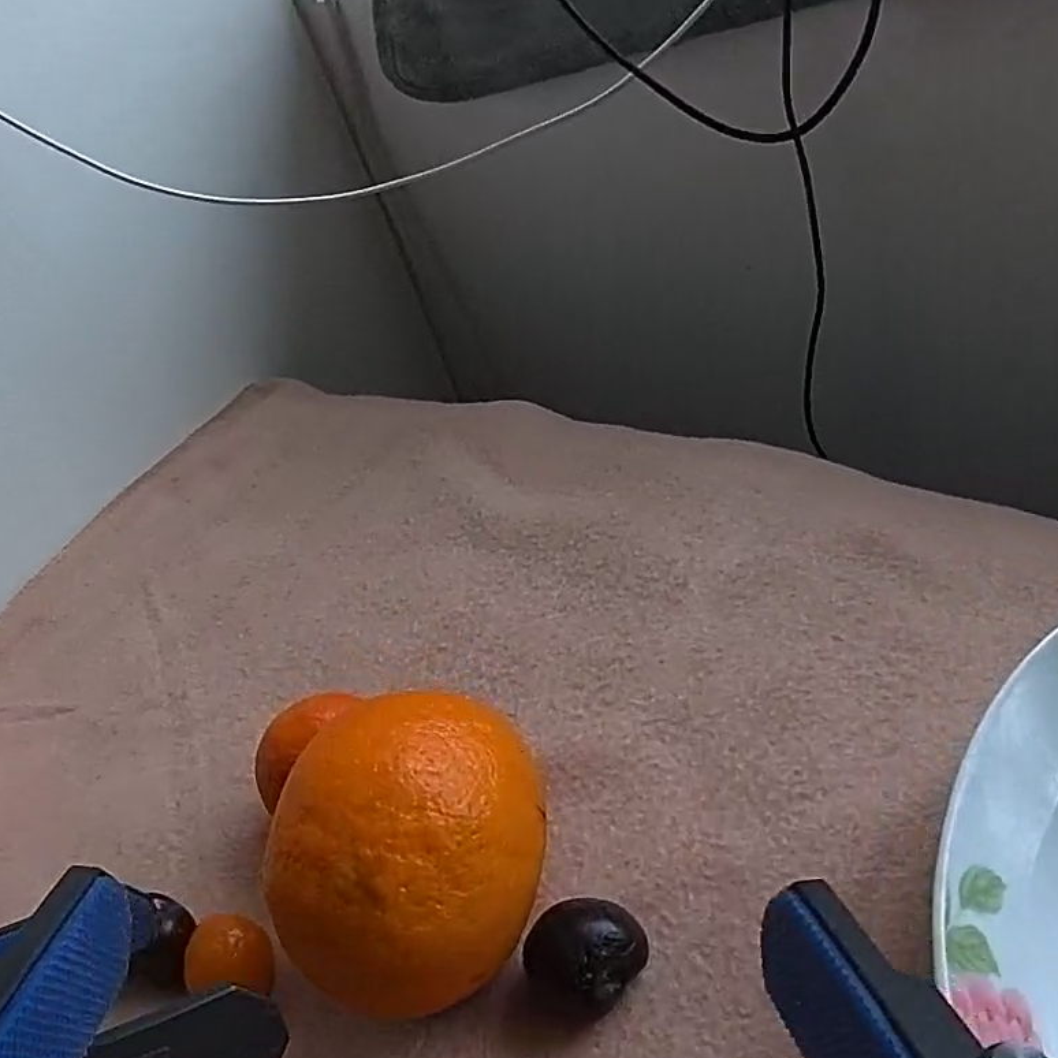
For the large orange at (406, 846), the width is 5 cm.
